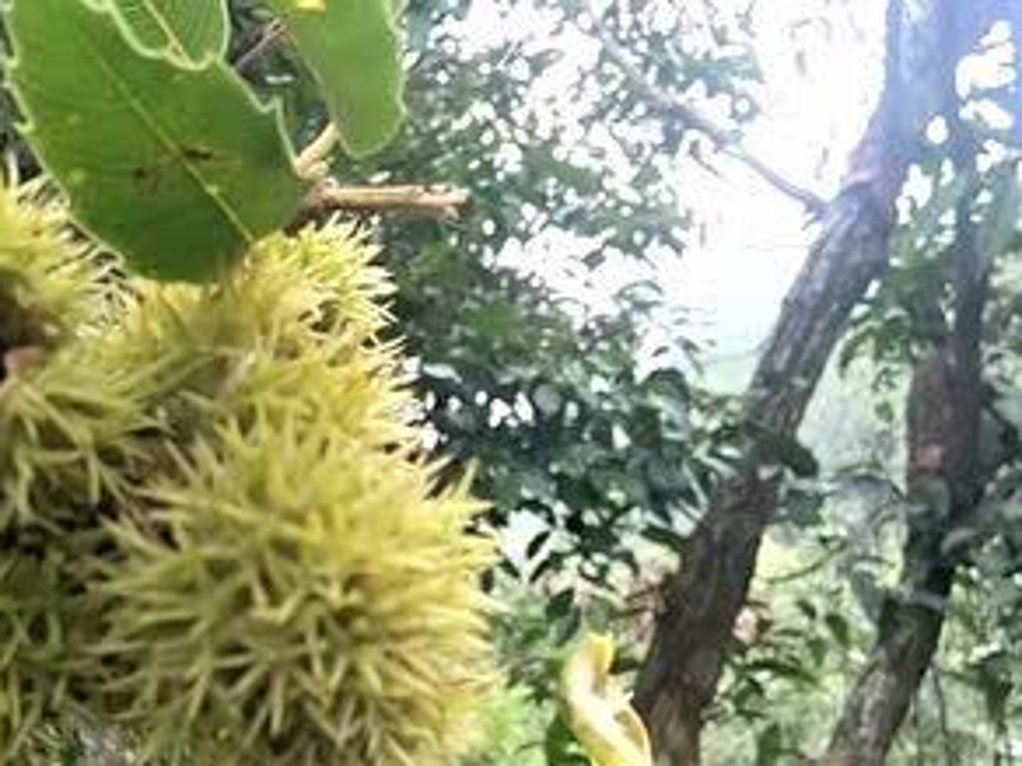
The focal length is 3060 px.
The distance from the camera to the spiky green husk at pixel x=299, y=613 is 38.0 cm.
